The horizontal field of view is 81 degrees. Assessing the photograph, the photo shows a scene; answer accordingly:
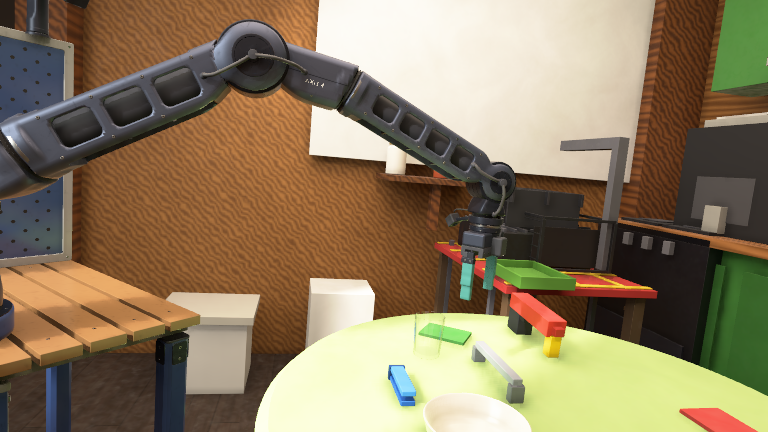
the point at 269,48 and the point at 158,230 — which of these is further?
the point at 158,230

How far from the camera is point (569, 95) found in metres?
2.77

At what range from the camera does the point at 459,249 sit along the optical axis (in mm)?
2380

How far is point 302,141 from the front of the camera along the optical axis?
258.6cm

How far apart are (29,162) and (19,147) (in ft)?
0.08

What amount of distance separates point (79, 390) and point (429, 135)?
222.0 cm

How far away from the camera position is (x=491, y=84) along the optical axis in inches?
105.09

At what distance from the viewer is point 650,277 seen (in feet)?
7.18

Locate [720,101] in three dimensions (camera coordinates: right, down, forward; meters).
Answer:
(2.036, -0.693, 2.727)

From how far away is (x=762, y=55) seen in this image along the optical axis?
2.17 m

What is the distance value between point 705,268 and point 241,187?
229.2 centimetres

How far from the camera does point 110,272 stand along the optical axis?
248.2 centimetres

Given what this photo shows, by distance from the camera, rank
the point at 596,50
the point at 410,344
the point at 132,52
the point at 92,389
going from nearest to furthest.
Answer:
the point at 410,344 < the point at 92,389 < the point at 132,52 < the point at 596,50

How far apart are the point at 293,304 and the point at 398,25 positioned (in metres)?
1.72

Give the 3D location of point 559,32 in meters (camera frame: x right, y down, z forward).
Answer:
(1.054, -1.102, 2.708)

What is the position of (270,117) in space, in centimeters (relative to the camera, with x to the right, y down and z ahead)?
(-63.9, -55.4, 253.7)

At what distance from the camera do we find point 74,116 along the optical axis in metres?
0.69

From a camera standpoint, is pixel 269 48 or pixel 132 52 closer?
pixel 269 48

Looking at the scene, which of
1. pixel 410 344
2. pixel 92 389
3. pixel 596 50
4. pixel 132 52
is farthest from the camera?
pixel 596 50

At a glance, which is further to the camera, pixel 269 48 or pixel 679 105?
pixel 679 105

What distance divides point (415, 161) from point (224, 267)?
49.71 inches

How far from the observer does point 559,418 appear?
31.00 inches

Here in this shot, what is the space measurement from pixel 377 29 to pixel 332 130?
613 millimetres
